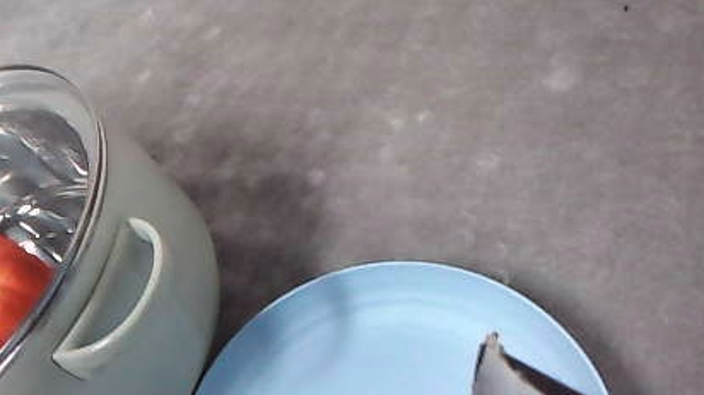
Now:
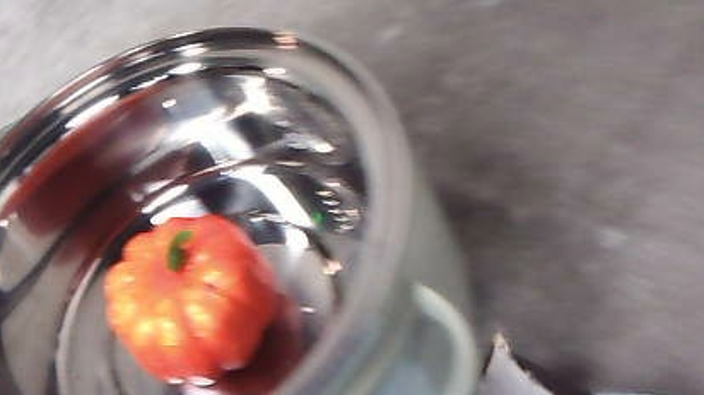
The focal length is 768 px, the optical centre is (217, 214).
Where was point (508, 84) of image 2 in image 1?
[233, 89]
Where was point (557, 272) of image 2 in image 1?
[285, 214]
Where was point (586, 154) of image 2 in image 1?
[294, 123]
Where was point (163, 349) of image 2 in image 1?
out of view
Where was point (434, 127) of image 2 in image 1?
[184, 138]
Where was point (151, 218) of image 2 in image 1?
out of view
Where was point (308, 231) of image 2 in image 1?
hidden
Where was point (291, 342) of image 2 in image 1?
hidden
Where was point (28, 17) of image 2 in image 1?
out of view
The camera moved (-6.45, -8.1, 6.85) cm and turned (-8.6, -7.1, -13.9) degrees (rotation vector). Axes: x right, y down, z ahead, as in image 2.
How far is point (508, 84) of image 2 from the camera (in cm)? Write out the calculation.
Same point in image 1: (233, 89)
Lens distortion: small
With the camera's turn undone = (233, 89) rotated by (8.6, 7.1, 13.9) degrees = (376, -15)
Parallax in x = 376 − 508 = -132 px
Pixels from centre = 376 − 217 = 159 px
Depth = (focal length × move right − pixels from centre × move ahead) / parallax = (768 × (-6.45) − 159 × 6.85) / (-132) = (-4953.6 − 1089.15) / (-132) = -6042.75 / (-132) = 45.8 cm
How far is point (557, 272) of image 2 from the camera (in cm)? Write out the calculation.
Same point in image 1: (285, 214)
Lens distortion: small
With the camera's turn undone = (285, 214) rotated by (8.6, 7.1, 13.9) degrees = (395, 126)
Parallax in x = 395 − 557 = -162 px
Pixels from centre = 395 − 217 = 178 px
Depth = (focal length × move right − pixels from centre × move ahead) / parallax = (768 × (-6.45) − 178 × 6.85) / (-162) = (-4953.6 − 1219.3) / (-162) = -6172.9 / (-162) = 38.1 cm
